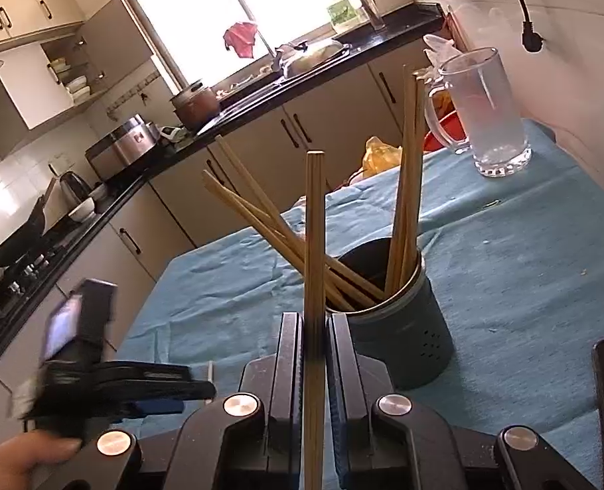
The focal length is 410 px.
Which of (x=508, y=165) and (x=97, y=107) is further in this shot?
(x=97, y=107)

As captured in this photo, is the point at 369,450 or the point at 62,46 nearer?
the point at 369,450

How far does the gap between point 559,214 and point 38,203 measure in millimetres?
1470

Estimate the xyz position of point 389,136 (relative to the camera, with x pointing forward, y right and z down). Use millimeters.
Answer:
(1520, 342, -421)

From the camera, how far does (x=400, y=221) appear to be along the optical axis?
28.5 cm

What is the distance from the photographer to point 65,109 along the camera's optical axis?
169.6 cm

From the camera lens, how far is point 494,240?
391mm

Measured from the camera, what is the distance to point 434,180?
546 millimetres

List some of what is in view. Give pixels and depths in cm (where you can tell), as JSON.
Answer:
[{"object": "glass mug", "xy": [486, 119]}, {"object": "stove counter", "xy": [3, 264], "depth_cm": 128.7}, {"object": "dark grey holder", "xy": [397, 325], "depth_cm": 26.9}]

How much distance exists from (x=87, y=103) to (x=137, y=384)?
2.268m

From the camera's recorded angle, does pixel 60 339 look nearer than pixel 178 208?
Yes

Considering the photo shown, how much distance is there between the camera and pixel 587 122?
20.80 inches

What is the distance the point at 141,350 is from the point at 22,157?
1738mm

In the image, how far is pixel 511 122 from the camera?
43.8 centimetres

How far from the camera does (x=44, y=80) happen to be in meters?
1.581

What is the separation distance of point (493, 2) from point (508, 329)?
74.2 cm

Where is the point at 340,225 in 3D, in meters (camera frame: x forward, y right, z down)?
(0.578, 0.054, -0.027)

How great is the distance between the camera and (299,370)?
0.318 feet
